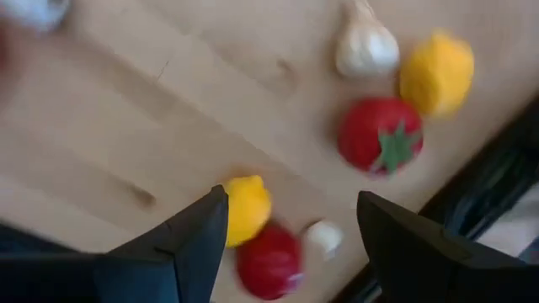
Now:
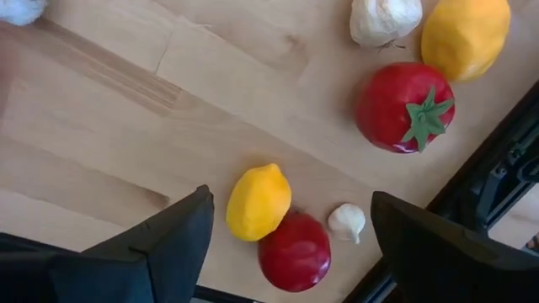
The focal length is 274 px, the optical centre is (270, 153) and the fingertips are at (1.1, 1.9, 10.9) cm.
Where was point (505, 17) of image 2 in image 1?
[468, 63]
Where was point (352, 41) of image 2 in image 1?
[338, 73]
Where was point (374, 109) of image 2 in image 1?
[353, 134]
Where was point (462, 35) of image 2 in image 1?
[433, 76]
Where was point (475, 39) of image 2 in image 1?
[442, 80]
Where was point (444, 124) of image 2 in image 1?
[414, 153]
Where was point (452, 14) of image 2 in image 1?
[425, 58]
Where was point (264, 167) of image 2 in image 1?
[248, 177]
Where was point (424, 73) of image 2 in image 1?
[397, 107]
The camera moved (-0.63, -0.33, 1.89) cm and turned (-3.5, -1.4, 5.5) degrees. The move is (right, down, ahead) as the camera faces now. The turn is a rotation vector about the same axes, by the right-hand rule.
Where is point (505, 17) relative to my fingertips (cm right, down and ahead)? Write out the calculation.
Same point in image 1: (468, 63)
Lens distortion: small
Without the rotation = (468, 63) rotated by (3.5, 1.4, -5.5) degrees = (473, 22)
Parallax in x = 473 - 505 = -32 px
Pixels from centre = 473 - 270 = 203 px
Depth = (focal length × move right - pixels from centre × move ahead) / parallax = (274 × (-0.63) - 203 × 1.89) / (-32) = (-172.62 - 383.67) / (-32) = -556.29 / (-32) = 17.4 cm
Right of the camera ≈ 15.1 cm
Down from the camera ≈ -8.8 cm
From the fingertips = (right, down, depth) - fingertips = (15.1, -8.8, 17.4) - (1.1, 1.9, 10.9) = (14.0, -10.7, 6.5) cm
Between the fingers? no
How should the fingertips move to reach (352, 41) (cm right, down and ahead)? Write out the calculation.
Same point in image 1: (338, 73)
Lens distortion: small
Without the rotation = (338, 73) rotated by (3.5, 1.4, -5.5) degrees = (338, 47)
Parallax in x = 338 - 352 = -14 px
Pixels from centre = 338 - 270 = 68 px
Depth = (focal length × move right - pixels from centre × move ahead) / parallax = (274 × (-0.63) - 68 × 1.89) / (-14) = (-172.62 - 128.52) / (-14) = -301.14 / (-14) = 21.5 cm
Right of the camera = (x - centre x) × depth / focal length = (352 - 270) × 21.5 / 274 = 6.4 cm
Down from the camera = (y - centre y) × depth / focal length = (41 - 153) × 21.5 / 274 = -8.8 cm
From the fingertips = (right, down, depth) - fingertips = (6.4, -8.8, 21.5) - (1.1, 1.9, 10.9) = (5.3, -10.7, 10.6) cm
Between the fingers? no
